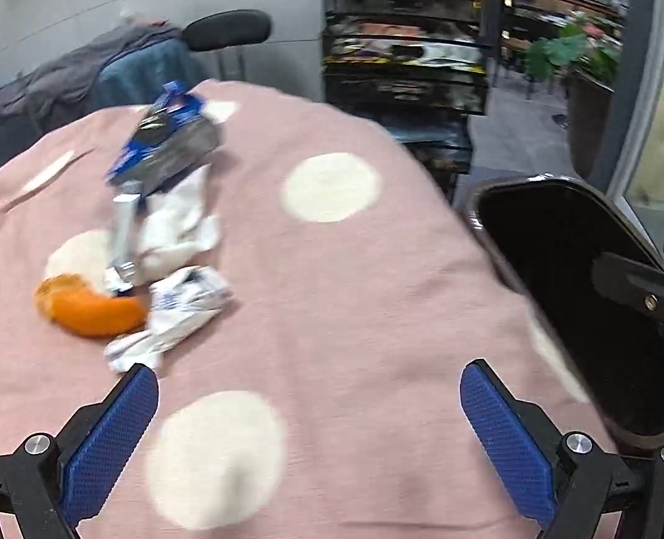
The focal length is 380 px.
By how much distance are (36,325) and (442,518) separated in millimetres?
264

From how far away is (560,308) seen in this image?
0.435 m

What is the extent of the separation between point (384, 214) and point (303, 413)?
133mm

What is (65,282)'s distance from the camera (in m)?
0.216

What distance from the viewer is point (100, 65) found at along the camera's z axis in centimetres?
71.8

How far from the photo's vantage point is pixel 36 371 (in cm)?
17.8

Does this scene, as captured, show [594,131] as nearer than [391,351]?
No

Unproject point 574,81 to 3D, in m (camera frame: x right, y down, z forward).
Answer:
(1.297, -0.970, 1.520)

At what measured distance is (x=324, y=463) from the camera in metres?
0.129

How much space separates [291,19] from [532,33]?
2961mm

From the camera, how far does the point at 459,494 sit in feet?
0.373

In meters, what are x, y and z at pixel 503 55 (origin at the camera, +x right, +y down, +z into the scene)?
(1.765, -2.121, 3.094)

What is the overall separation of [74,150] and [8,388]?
0.272 metres

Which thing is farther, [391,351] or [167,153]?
[167,153]

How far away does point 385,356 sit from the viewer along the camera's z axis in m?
0.159

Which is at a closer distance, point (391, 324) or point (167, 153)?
point (391, 324)

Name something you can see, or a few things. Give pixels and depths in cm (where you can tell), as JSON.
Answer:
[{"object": "chair", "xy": [228, 29], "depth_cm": 102.7}, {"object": "blue foil bag", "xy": [166, 140], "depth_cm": 24.3}, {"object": "black wire cart", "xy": [401, 48]}, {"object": "orange peel", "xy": [86, 307], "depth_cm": 20.1}, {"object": "bin", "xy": [543, 276], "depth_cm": 44.1}, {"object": "pink polka-dot cloth", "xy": [308, 313], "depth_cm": 19.2}]

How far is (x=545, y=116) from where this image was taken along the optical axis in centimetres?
235.7
